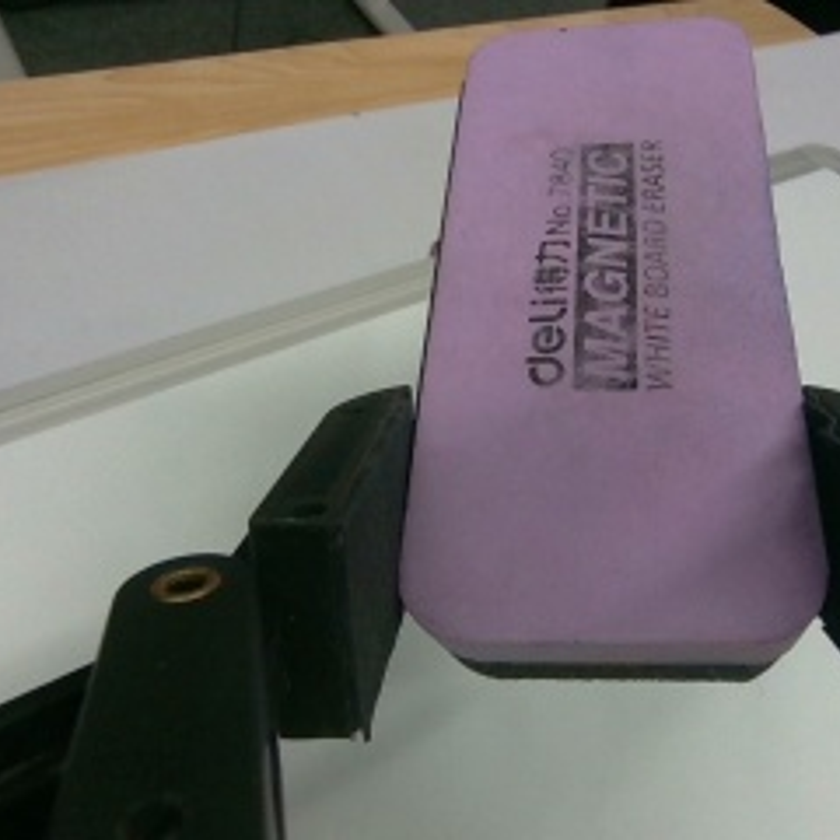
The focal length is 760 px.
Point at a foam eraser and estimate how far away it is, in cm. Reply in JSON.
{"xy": [617, 554], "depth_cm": 8.9}
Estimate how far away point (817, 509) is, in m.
0.090
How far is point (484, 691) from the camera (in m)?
0.187
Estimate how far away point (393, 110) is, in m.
0.352
